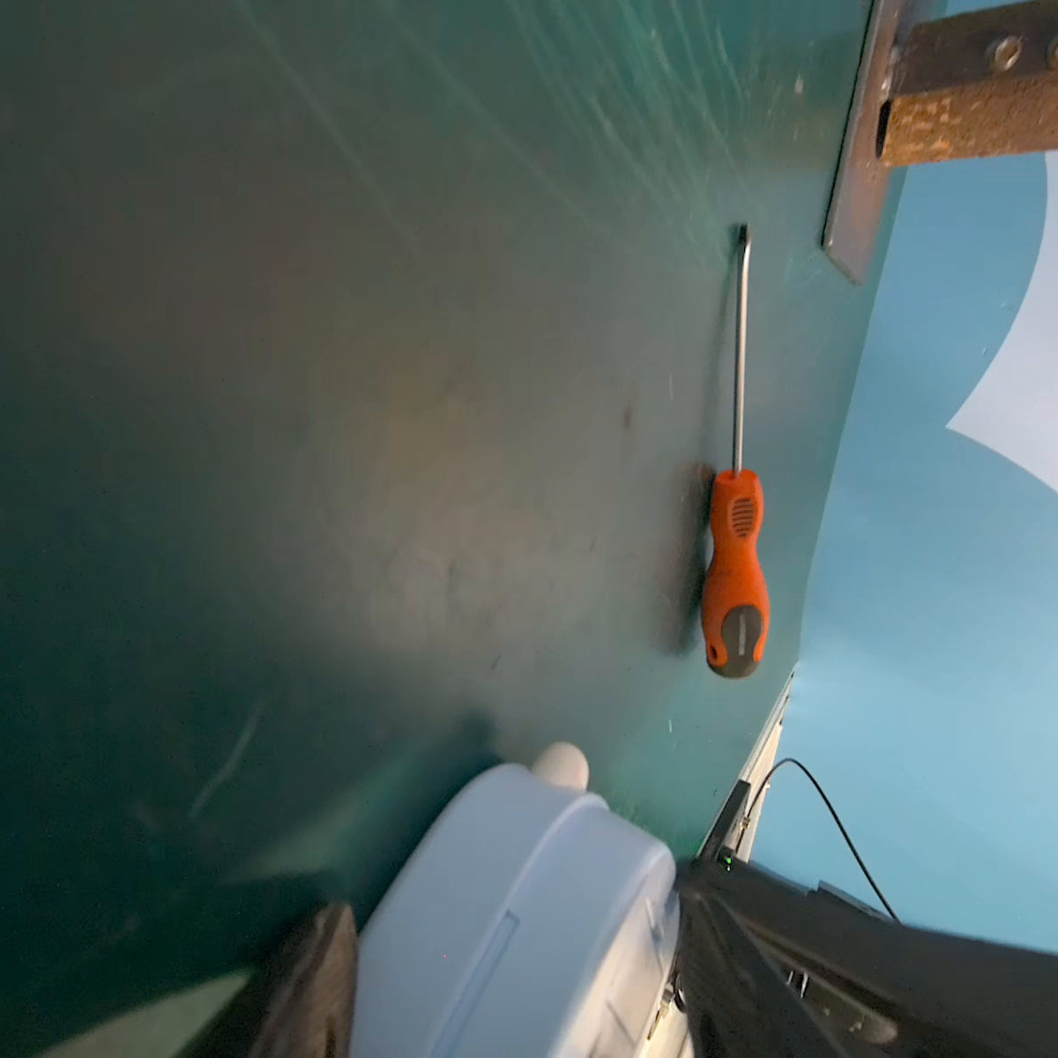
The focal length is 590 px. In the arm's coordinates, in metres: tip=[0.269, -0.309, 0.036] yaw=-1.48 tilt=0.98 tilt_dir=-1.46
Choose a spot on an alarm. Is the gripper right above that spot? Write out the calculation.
Alarm: at (510, 935)
Going straight down, the gripper lands at: (522, 906)
Gap right in the image ≈ -0.005 m
Gap up in the image ≈ 0.000 m
Image right, in the arm's axes = (cos(yaw), sin(yaw)) = (cos(-1.48), sin(-1.48)) = (0.091, -0.996)
Image up, in the arm's axes = (-sin(yaw), cos(yaw)) = (0.996, 0.091)
Move = gap right × image right + gap up × image up = -0.005 × (0.091, -0.996) + 0.000 × (0.996, 0.091) = (0.000, 0.005) m
New position = tip + move = (0.269, -0.309) + (0.000, 0.005) = (0.269, -0.304) m
Length of the move = √(0.000² + 0.005²) = 0.005 m
Lined up (within 0.02 m)? 0.005 < 0.02, so yes
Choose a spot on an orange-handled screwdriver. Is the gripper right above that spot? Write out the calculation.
Orange-handled screwdriver: at (733, 568)
Going straight down, the gripper lands at: (522, 906)
Gap right in the image ≈ 0.154 m
Gap up in the image ≈ -0.008 m (measured parallel to the ground, though from here the point appears above the landing spot)
Image right, in the arm's axes = (cos(yaw), sin(yaw)) = (cos(-1.48), sin(-1.48)) = (0.091, -0.996)
Image up, in the arm's axes = (-sin(yaw), cos(yaw)) = (0.996, 0.091)
Move = gap right × image right + gap up × image up = 0.154 × (0.091, -0.996) + (-0.008) × (0.996, 0.091) = (0.006, -0.154) m
New position = tip + move = (0.269, -0.309) + (0.006, -0.154) = (0.275, -0.463) m
Length of the move = √(0.006² + (-0.154)²) = 0.154 m
Lined up (within 0.02 m)? 0.154 ≥ 0.02, so no
